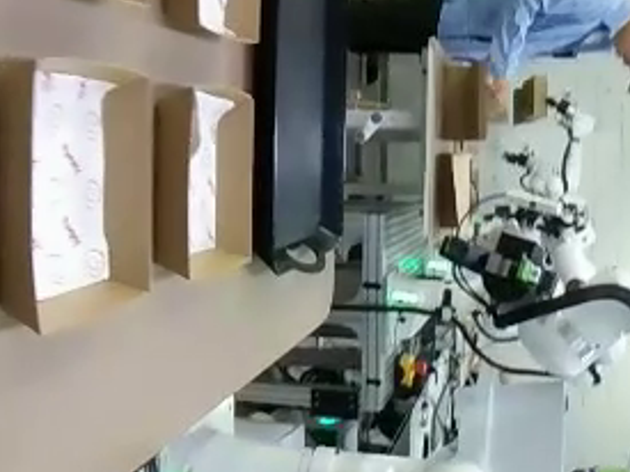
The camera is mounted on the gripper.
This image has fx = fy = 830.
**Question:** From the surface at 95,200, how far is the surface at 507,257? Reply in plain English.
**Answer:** Between the surface at 95,200 and the surface at 507,257, the distance is 66.2 cm.

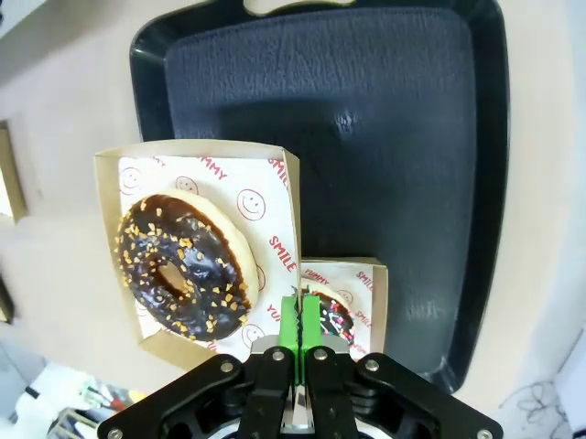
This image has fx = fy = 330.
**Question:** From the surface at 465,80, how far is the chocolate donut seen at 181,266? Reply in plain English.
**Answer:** Between the surface at 465,80 and the chocolate donut seen at 181,266, the distance is 22.9 cm.

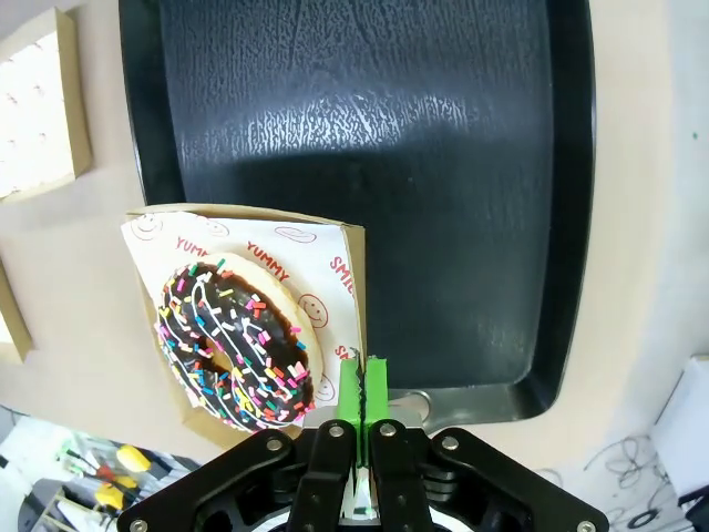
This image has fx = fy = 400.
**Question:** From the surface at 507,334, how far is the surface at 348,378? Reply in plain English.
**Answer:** Between the surface at 507,334 and the surface at 348,378, the distance is 18.9 cm.

